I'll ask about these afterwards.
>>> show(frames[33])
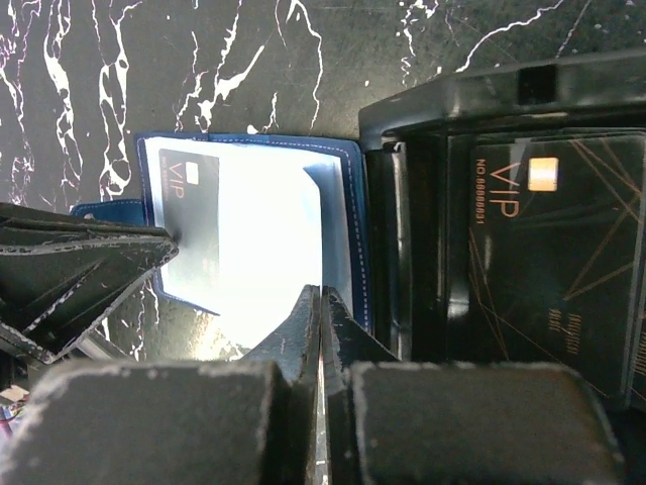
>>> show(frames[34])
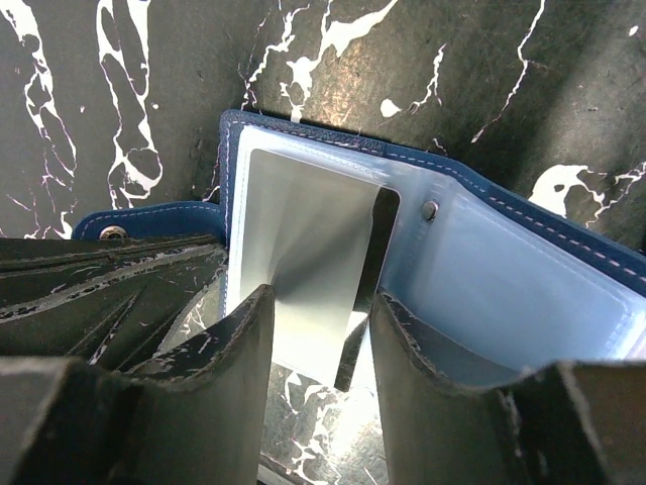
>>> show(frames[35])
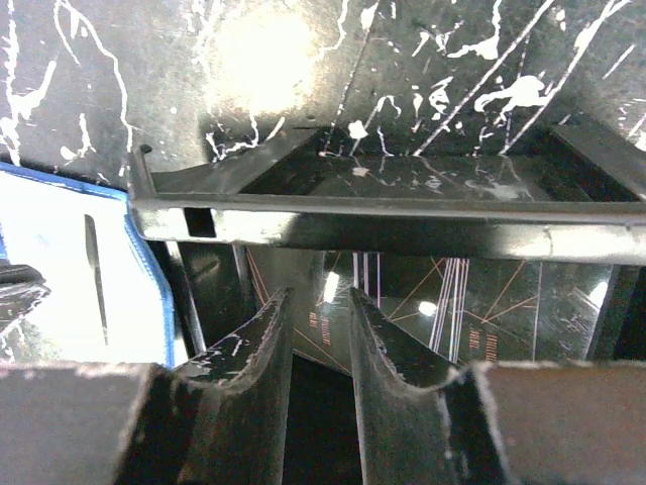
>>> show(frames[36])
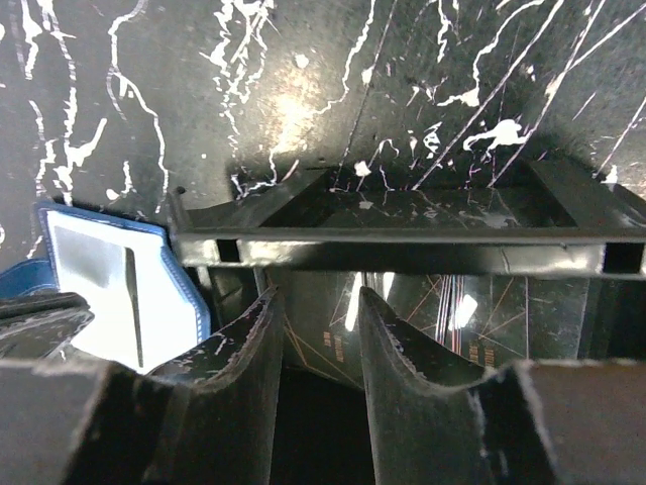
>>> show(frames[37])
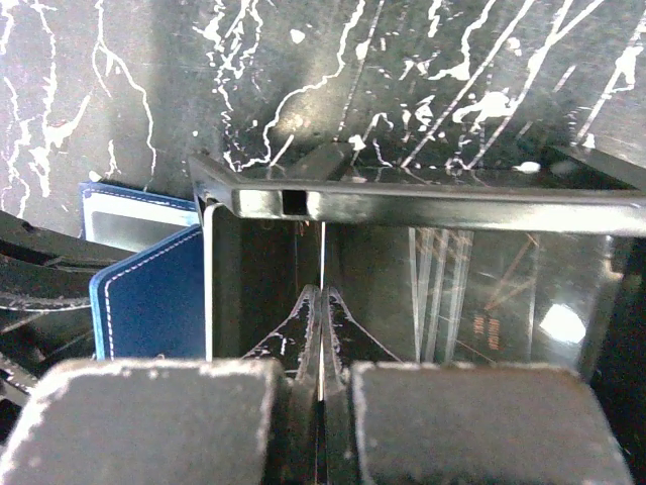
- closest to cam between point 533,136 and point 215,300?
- point 215,300
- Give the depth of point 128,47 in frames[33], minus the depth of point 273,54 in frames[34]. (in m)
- 0.091m
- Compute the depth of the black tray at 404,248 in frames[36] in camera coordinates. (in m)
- 0.089m
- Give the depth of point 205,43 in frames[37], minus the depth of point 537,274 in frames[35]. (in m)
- 0.030m
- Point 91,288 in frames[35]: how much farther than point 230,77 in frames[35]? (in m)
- 0.060m
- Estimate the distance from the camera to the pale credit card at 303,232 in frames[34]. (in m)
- 0.138m
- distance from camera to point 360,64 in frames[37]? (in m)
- 0.158m
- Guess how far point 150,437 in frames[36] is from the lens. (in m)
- 0.044m
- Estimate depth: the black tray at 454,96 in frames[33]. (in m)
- 0.084m
